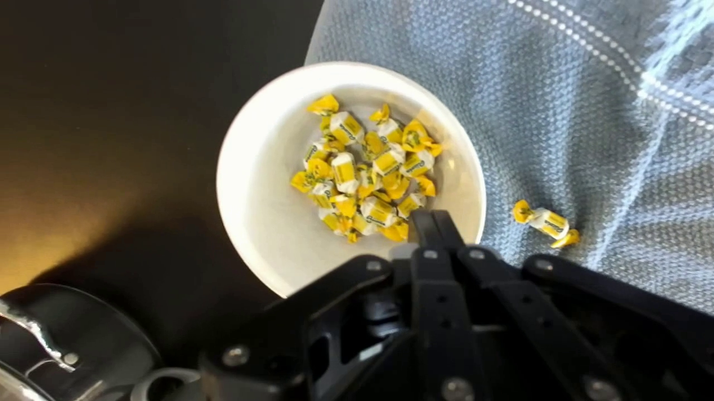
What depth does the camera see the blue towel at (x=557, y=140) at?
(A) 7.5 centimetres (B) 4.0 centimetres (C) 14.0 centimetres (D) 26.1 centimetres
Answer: (D)
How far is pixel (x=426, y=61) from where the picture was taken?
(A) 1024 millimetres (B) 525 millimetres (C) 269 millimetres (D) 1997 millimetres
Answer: (C)
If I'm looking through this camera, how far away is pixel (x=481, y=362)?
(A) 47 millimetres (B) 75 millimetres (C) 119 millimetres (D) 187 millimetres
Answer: (B)
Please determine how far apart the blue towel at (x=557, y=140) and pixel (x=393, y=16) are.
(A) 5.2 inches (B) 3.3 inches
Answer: (A)
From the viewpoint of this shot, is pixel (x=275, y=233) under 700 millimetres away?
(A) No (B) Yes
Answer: (B)
